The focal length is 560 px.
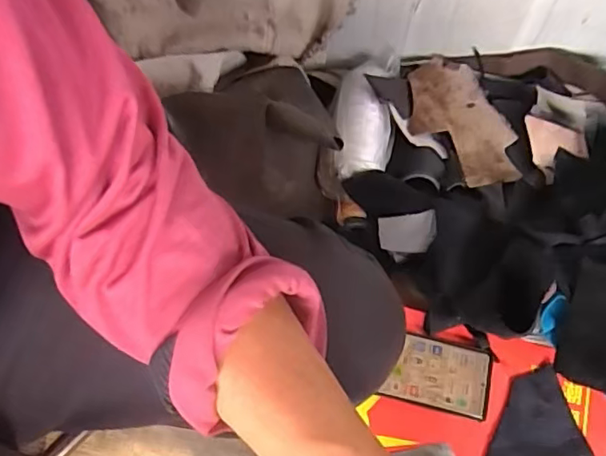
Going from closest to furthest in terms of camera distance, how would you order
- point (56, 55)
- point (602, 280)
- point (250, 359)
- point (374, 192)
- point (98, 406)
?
point (56, 55) → point (250, 359) → point (98, 406) → point (602, 280) → point (374, 192)

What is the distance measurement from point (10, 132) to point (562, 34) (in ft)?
2.064

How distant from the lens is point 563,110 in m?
0.684

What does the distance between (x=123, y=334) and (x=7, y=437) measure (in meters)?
0.181

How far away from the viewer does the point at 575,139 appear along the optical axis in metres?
0.657

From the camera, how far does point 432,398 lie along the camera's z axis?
589mm

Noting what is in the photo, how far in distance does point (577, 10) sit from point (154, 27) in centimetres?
46.8

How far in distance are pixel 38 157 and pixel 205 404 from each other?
0.460 feet

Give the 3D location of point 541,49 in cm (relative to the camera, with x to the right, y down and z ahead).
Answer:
(28.7, -21.5, 67.7)

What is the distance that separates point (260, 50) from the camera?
2.107 feet

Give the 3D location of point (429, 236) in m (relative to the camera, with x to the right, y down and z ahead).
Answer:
(0.154, 0.011, 0.683)

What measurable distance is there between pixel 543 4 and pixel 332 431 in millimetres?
572

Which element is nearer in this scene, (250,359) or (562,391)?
(250,359)

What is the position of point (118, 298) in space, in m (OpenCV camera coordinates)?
(-0.098, 0.037, 0.295)

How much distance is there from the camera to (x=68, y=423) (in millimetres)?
410

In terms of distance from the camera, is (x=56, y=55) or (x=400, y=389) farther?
(x=400, y=389)

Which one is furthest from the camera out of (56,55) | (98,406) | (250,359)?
(98,406)

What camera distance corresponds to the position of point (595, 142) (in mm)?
742

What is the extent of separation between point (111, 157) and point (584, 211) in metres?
0.501

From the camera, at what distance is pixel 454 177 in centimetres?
66.5

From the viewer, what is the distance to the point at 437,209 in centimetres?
66.8

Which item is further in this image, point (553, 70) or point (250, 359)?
point (553, 70)

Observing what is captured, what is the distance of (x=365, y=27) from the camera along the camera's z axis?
2.403 ft
